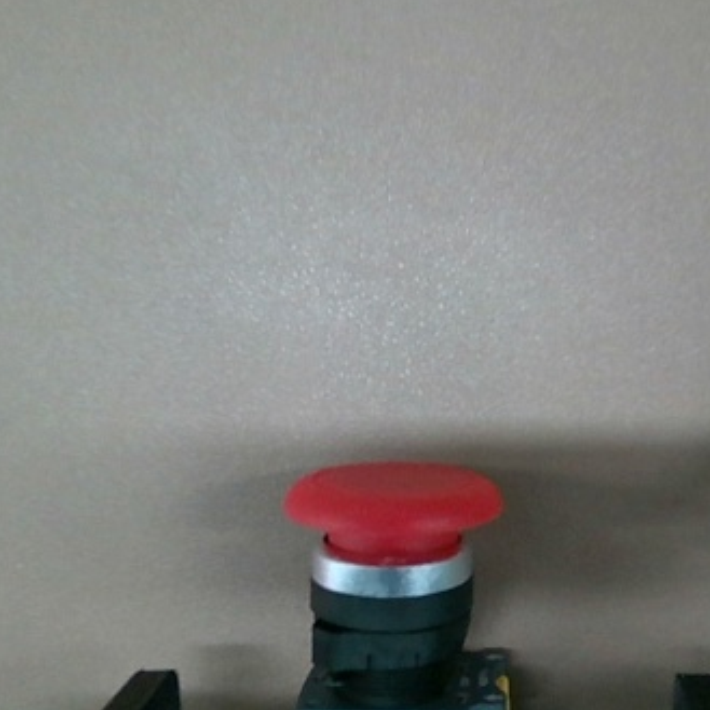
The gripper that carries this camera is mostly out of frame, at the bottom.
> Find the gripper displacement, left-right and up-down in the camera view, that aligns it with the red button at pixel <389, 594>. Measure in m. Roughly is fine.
left: 0.01 / up: 0.03
